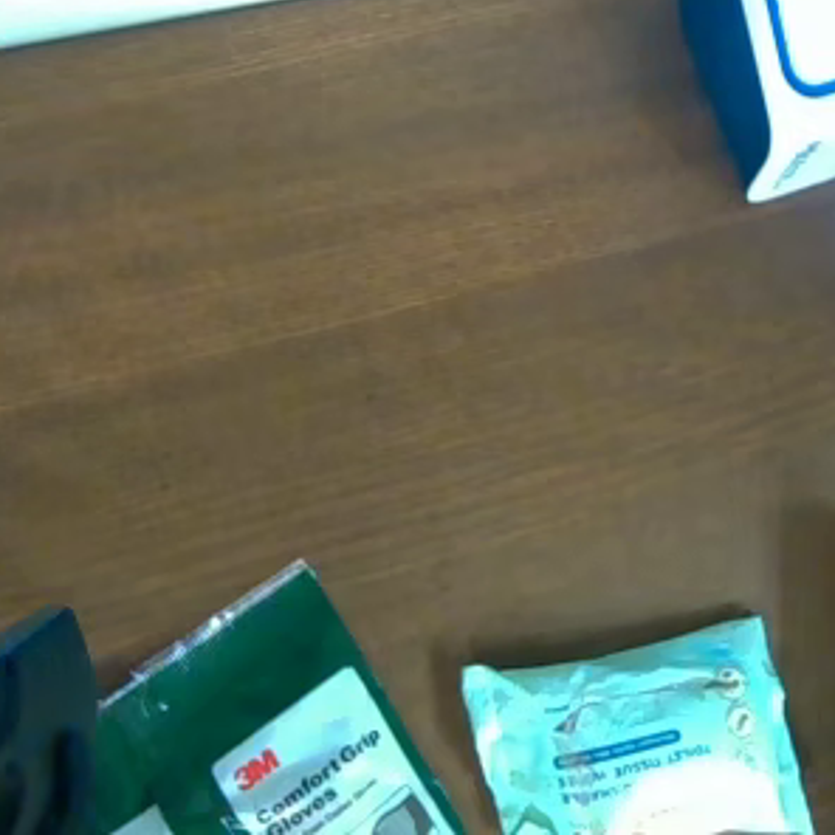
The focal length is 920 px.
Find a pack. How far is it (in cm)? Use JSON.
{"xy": [633, 740], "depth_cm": 34.0}
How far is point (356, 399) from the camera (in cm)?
37.7
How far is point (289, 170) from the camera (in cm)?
39.1
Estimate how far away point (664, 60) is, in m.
0.437
